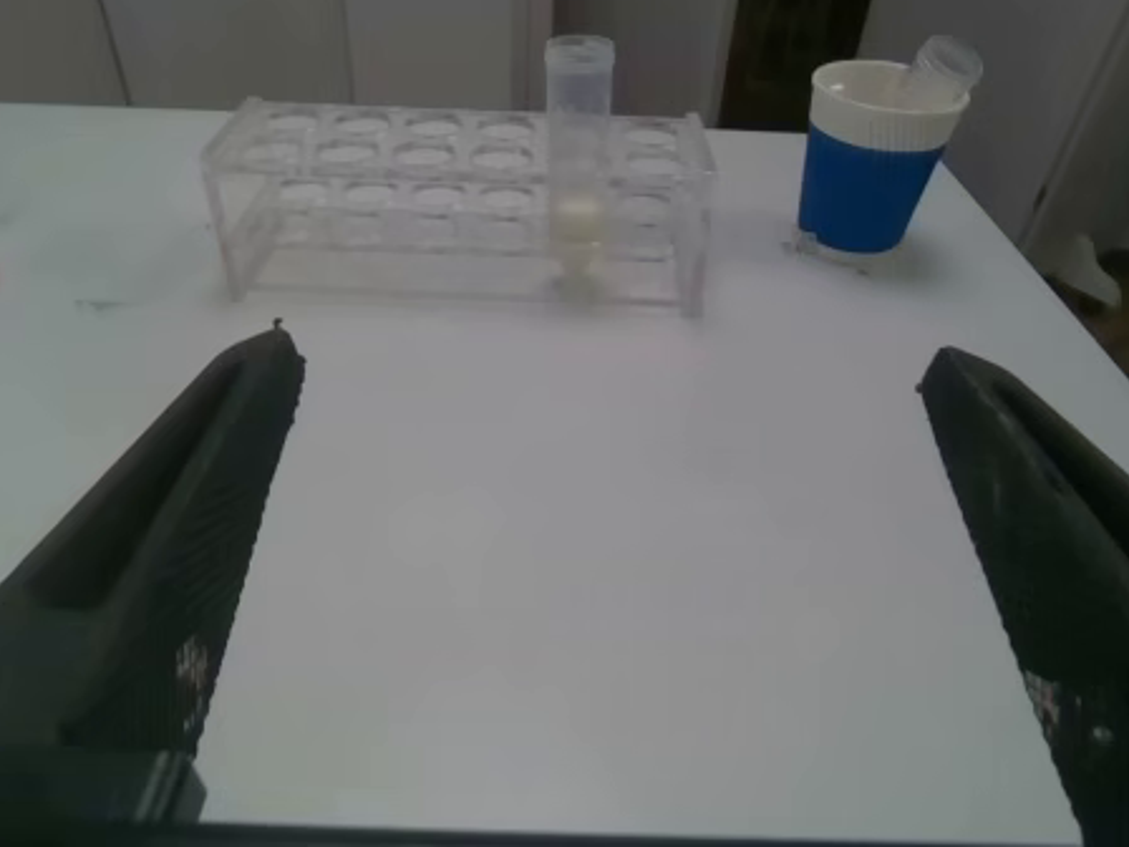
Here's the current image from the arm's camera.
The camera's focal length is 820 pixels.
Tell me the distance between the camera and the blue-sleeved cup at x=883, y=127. 40.0 centimeters.
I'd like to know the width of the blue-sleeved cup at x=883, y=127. 6.3 centimeters.
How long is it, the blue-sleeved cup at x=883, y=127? 10.2 centimeters.
